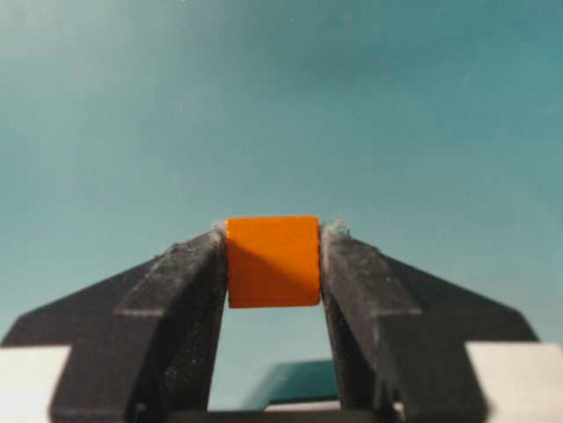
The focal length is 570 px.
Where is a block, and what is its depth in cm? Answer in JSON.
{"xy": [274, 261], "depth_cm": 15.3}
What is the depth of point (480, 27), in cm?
29.2
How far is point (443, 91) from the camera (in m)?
0.295
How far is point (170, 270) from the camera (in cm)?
11.5
